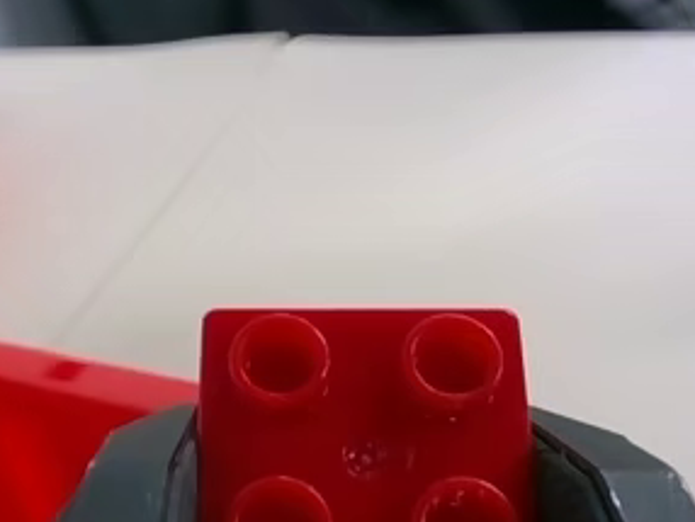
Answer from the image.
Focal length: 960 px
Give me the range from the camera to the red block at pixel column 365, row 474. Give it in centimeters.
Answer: Approx. 8.7 centimeters
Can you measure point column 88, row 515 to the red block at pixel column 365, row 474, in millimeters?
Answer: Approx. 27 millimeters
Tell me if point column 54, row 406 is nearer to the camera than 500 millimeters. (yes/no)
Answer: Yes
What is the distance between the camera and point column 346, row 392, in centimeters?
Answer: Approx. 9.0 centimeters
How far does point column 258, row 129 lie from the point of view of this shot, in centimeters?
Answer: Approx. 51.2 centimeters
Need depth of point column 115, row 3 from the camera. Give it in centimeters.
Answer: Approx. 89.1 centimeters
